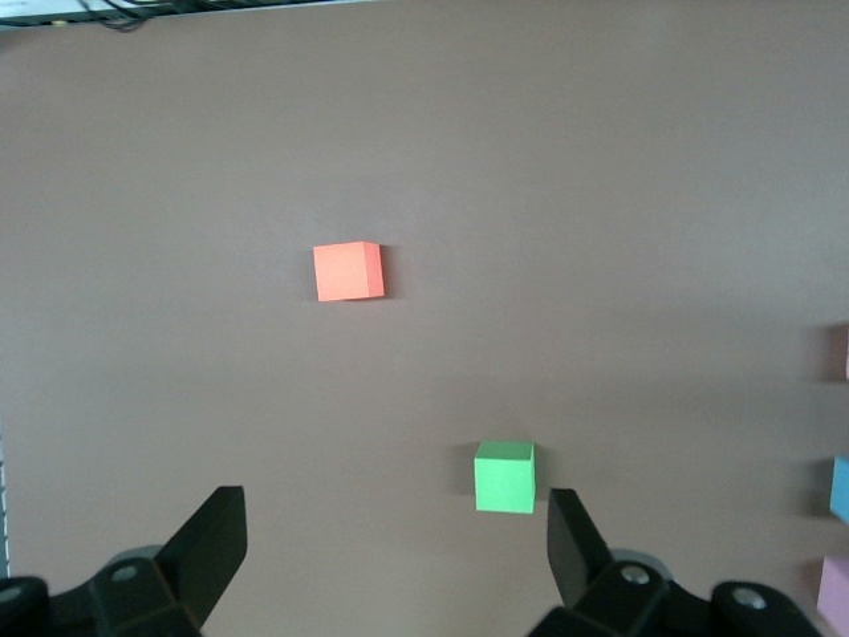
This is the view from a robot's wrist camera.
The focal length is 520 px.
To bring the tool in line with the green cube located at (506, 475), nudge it right.
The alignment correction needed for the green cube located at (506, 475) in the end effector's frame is 9.4 centimeters right and 13.7 centimeters down.
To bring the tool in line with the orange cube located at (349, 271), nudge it left.
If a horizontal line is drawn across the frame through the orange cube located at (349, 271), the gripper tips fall below it.
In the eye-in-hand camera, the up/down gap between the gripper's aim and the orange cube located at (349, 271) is 8.5 centimeters up.
